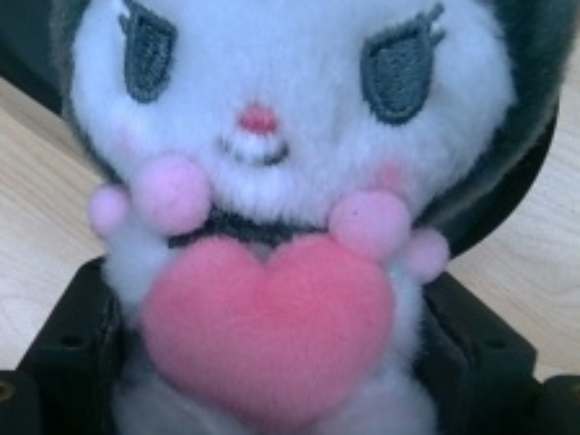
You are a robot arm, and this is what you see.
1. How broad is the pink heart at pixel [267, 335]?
Roughly 3.0 cm.
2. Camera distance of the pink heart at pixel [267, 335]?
Roughly 7.1 cm.
